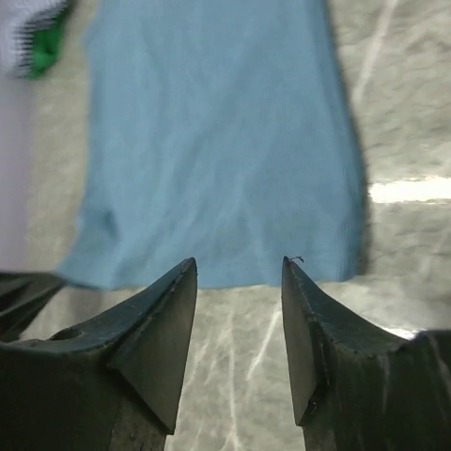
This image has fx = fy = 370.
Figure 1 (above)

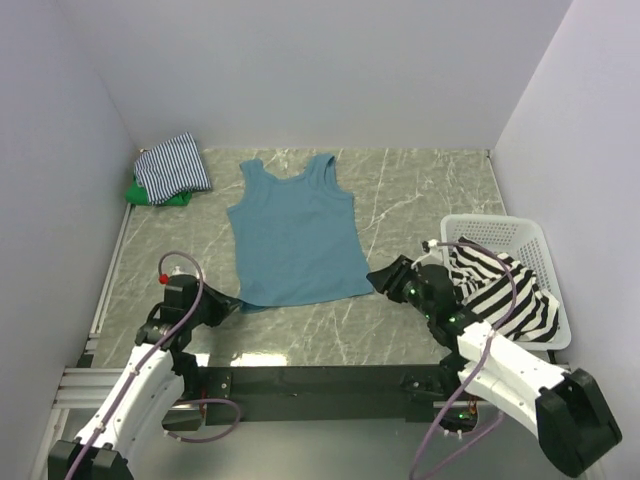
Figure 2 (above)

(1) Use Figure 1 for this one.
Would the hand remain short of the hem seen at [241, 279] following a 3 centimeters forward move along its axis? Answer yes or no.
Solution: yes
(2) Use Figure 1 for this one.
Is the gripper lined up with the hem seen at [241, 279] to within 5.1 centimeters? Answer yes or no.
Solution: no
